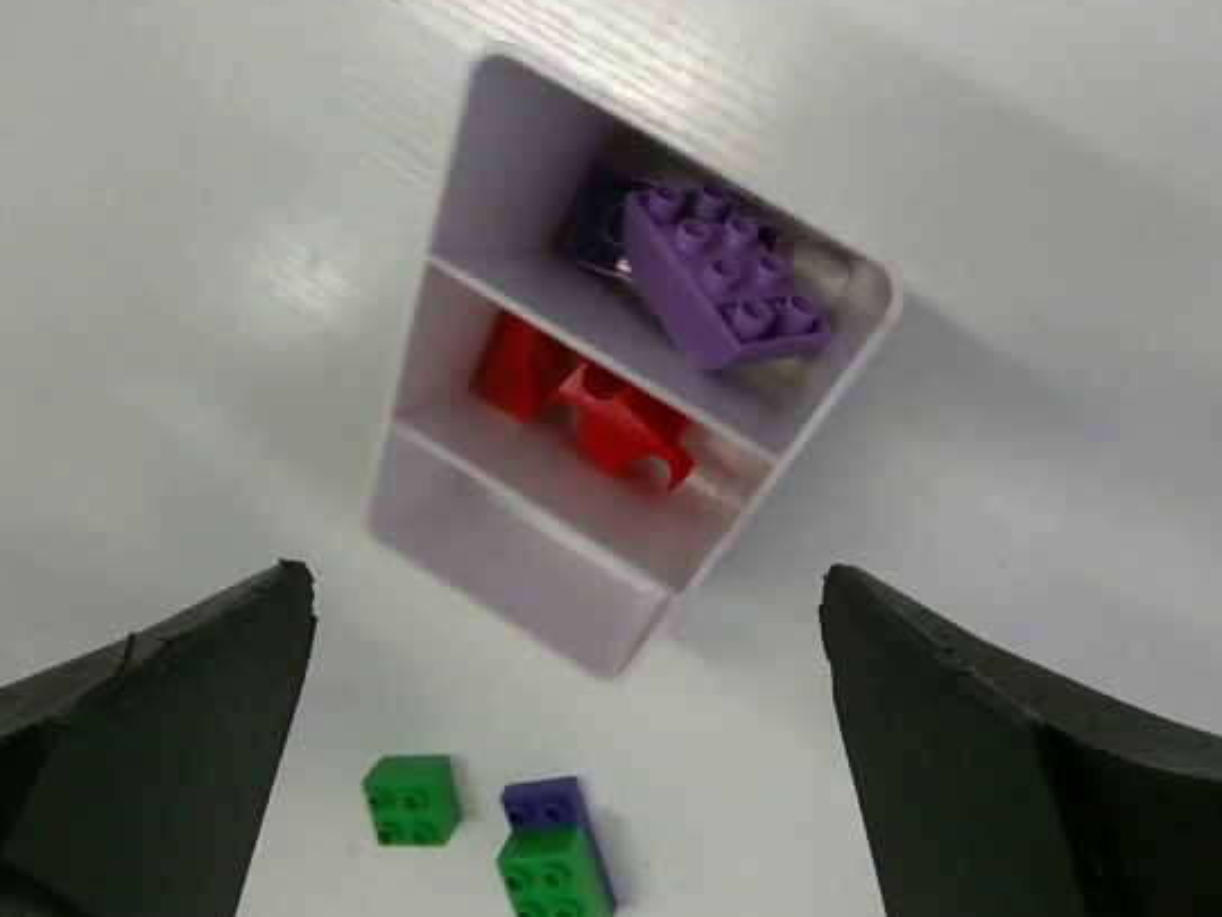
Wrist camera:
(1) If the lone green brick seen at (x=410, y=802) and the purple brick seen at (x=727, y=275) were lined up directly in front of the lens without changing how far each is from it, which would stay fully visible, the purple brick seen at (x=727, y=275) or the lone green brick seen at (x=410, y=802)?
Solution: The purple brick.
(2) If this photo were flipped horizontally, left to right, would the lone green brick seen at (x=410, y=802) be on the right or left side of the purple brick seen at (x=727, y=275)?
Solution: Right.
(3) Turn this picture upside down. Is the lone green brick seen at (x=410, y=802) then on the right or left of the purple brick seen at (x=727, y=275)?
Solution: Right.
